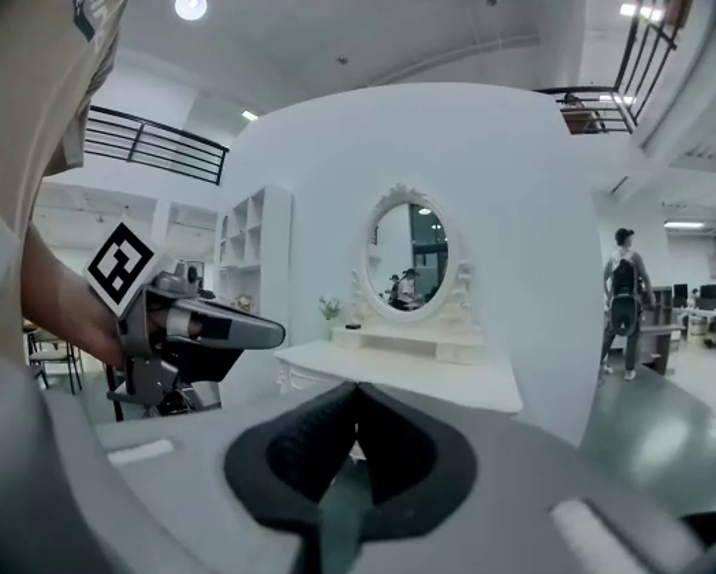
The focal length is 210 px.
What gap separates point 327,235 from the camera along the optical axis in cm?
140.7

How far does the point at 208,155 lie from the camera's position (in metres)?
2.801

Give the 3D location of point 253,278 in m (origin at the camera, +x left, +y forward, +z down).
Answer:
(0.920, 1.698, -0.074)

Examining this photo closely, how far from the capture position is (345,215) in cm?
131.8

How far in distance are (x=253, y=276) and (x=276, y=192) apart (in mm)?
754

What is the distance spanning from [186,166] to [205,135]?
0.785 meters

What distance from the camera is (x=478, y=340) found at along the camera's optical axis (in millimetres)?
759

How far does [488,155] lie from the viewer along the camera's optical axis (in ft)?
2.676

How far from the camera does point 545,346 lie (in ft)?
2.241

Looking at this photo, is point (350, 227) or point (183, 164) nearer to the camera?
point (350, 227)

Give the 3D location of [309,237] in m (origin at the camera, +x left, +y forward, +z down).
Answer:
(0.369, 1.515, -0.379)

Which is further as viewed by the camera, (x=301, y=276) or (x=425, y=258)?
(x=301, y=276)

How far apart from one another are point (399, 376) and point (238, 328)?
2.112 ft

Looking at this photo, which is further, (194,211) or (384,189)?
(194,211)

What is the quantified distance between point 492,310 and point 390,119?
1.324 meters

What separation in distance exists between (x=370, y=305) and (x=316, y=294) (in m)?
0.487

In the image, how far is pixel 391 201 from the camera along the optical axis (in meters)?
1.065

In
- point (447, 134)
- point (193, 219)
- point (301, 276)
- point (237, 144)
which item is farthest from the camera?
point (193, 219)

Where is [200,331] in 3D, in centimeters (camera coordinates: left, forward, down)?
(13.1, 14.5, 3.8)

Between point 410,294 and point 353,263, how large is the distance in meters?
0.400

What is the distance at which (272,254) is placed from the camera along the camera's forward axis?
4.963 ft

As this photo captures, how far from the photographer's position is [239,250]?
177.6 cm

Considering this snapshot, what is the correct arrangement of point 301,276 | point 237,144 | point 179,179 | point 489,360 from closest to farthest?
point 489,360 < point 301,276 < point 179,179 < point 237,144
